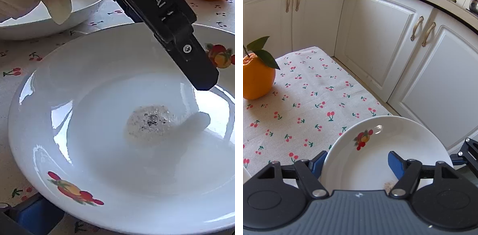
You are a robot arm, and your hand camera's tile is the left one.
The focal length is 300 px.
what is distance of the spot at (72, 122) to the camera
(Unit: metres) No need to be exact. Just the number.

0.18

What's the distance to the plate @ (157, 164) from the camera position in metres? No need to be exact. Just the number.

0.16

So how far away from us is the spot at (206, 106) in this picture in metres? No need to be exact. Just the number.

0.18

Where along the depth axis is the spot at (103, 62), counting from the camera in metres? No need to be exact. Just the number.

0.21

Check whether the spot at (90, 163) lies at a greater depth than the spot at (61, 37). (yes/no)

no

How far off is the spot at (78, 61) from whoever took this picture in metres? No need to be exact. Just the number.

0.20

